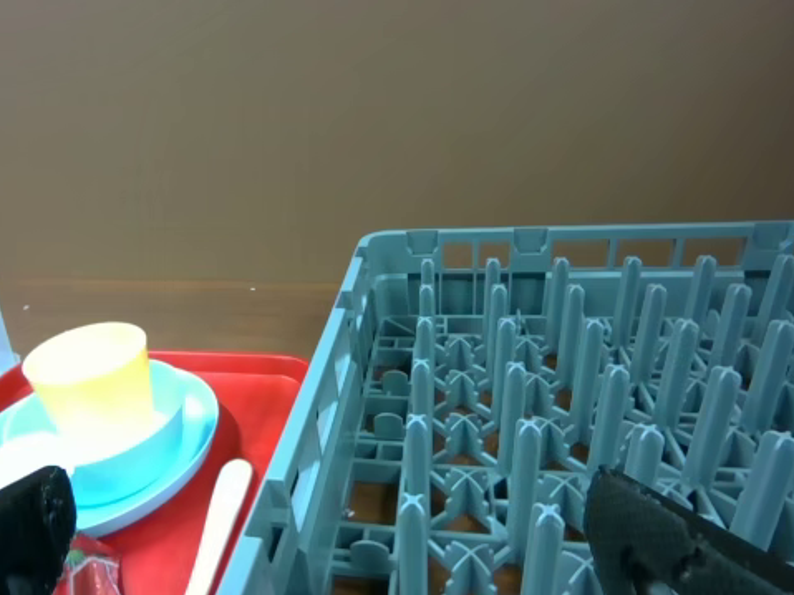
quick one: gripper goes right, does it move toward the yellow cup at pixel (88, 373)? Write 1 for yes and 0 for no. Answer: 0
Is the spoon at pixel (226, 496) out of reach for the gripper fingertips if they can only go 67 cm in a straight line? Write 1 for yes and 0 for no. Answer: 0
Which direction on screen, down or up, brings the spoon at pixel (226, 496) to the yellow cup at pixel (88, 373)? Answer: up
